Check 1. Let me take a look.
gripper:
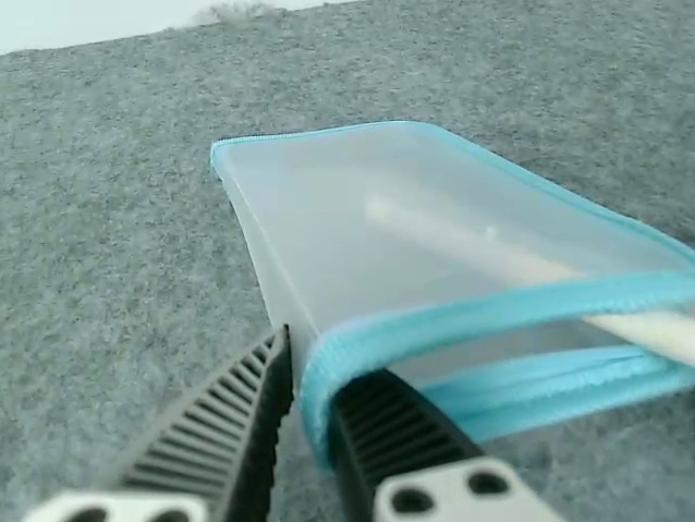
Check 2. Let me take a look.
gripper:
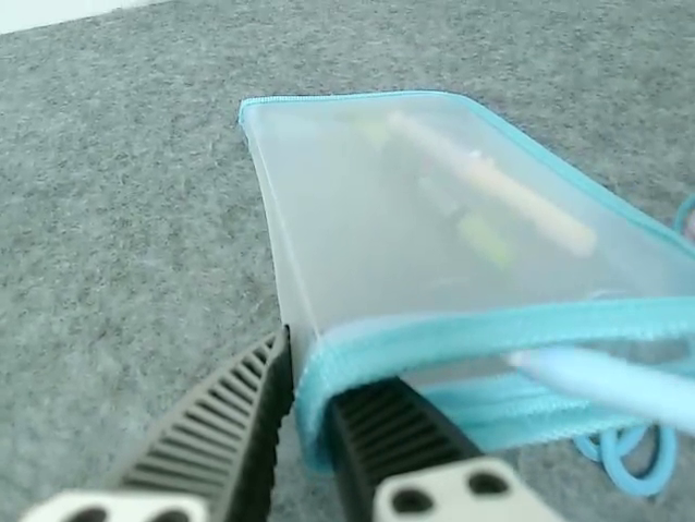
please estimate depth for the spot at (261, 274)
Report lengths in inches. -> approximately 8.2 inches
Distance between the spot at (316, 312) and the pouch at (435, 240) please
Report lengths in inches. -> approximately 2.4 inches
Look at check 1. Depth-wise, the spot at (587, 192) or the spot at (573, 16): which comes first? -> the spot at (587, 192)
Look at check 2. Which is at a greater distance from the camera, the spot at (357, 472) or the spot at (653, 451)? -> the spot at (653, 451)
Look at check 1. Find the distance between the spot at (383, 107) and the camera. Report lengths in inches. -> approximately 11.7 inches
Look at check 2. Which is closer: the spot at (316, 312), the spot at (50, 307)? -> the spot at (316, 312)
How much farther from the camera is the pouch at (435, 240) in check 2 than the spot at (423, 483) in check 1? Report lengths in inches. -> 5.1 inches
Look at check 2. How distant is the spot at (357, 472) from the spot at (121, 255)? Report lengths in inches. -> approximately 6.8 inches
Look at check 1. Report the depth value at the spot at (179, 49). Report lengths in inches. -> approximately 12.9 inches
